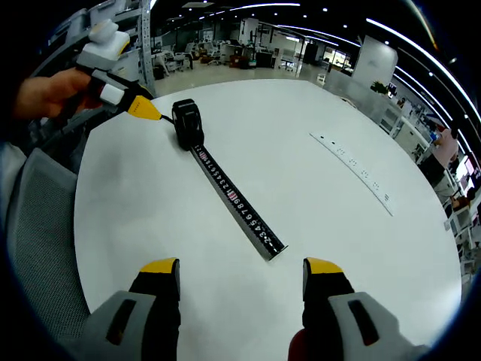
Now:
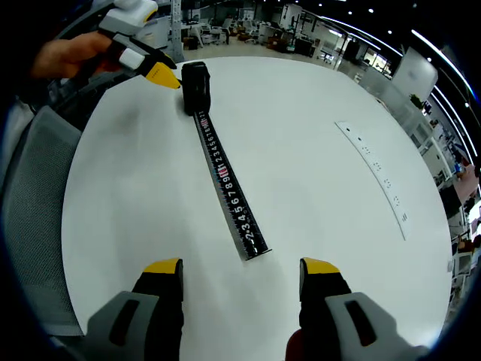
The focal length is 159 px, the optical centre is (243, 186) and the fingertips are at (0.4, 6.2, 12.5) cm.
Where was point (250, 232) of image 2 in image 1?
[267, 238]
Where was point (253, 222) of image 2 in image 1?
[268, 230]
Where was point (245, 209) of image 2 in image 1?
[258, 221]
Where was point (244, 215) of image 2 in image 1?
[259, 226]
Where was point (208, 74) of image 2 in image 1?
[198, 110]
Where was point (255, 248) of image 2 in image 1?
[275, 249]
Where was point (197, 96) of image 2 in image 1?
[191, 132]
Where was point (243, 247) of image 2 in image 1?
[265, 250]
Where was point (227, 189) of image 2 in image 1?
[240, 208]
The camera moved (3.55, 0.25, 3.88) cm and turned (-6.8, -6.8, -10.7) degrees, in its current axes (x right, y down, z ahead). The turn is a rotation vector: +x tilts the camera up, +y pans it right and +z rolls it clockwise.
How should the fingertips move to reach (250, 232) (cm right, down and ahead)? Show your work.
Match in image 1: (267, 238)
Lens distortion: small
Corrected for the turn = (267, 238) rotated by (6.8, 6.8, 10.7) degrees = (277, 224)
Disparity in x = 277 - 250 = 27 px
Pixels from centre = 277 - 243 = 34 px
Depth = (focal length · move right - pixels from centre · move ahead) / disparity = (159 · 3.55 - 34 · 3.88) / 27 = (564.45 - 131.92) / 27 = 432.53 / 27 = 16.0 cm
Right of the camera ≈ 0.7 cm
Down from the camera ≈ 4.8 cm
Offset = (right, down, depth) - fingertips = (0.7, 4.8, 16.0) - (0.4, 6.2, 12.5) = (0.3, -1.4, 3.5) cm
Between the fingers? no
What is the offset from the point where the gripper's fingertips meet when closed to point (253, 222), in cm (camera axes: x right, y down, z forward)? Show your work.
Match in image 1: (268, 230)
Lens distortion: small
Corrected for the turn = (268, 230) rotated by (6.8, 6.8, 10.7) degrees = (280, 217)
Disparity in x = 280 - 253 = 27 px
Pixels from centre = 280 - 243 = 37 px
Depth = (focal length · move right - pixels from centre · move ahead) / disparity = (159 · 3.55 - 37 · 3.88) / 27 = (564.45 - 143.56) / 27 = 420.89 / 27 = 15.6 cm
Right of the camera ≈ 1.0 cm
Down from the camera ≈ 3.7 cm
Offset = (right, down, depth) - fingertips = (1.0, 3.7, 15.6) - (0.4, 6.2, 12.5) = (0.6, -2.5, 3.1) cm
Between the fingers? no
